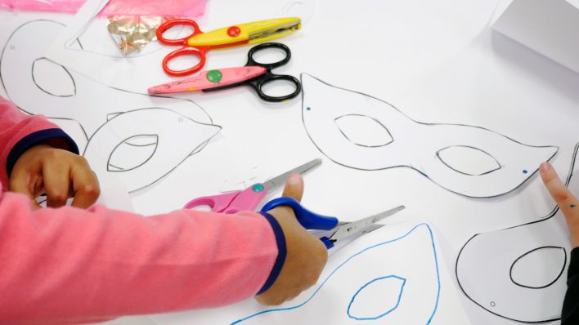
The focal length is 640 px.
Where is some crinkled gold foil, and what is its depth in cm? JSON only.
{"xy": [133, 31], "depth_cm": 68.8}
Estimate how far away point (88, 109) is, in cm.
62.7
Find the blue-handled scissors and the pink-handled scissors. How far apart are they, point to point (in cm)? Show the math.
Blue-handled scissors: pixel (331, 221), depth ~ 53.8 cm
Pink-handled scissors: pixel (249, 193), depth ~ 56.7 cm
Gap across the image ~ 7.5 cm
Depth gap = 56.7 - 53.8 = 2.9 cm
Distance = sqrt(gap across the image**2 + depth gap**2) = sqrt(7.5**2 + 2.9**2) = 8.0 cm
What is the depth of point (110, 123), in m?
0.618
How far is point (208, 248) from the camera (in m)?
0.467
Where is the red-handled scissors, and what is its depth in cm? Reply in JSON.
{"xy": [221, 38], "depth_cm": 66.7}
